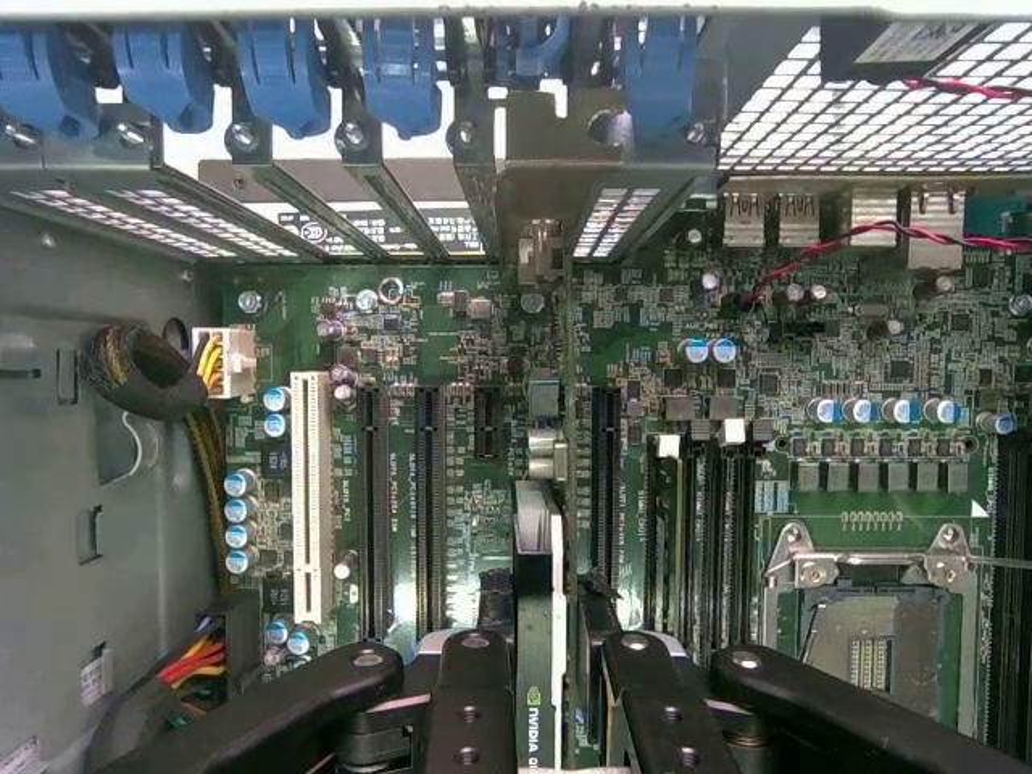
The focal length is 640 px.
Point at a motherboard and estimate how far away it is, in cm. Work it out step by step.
Location: (776, 471)
Edges: (229, 465), (1014, 494)
Size in pixels = √((1014 - 229)² + (494 - 465)²) = 786 px
Actual size ≈ 27.8 cm
Depth = focal length · actual size / size in pixels = 640 · 27.8 / 786 = 22.6 cm
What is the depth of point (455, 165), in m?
0.118
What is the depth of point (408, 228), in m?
0.171
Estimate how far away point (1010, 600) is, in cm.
22.3
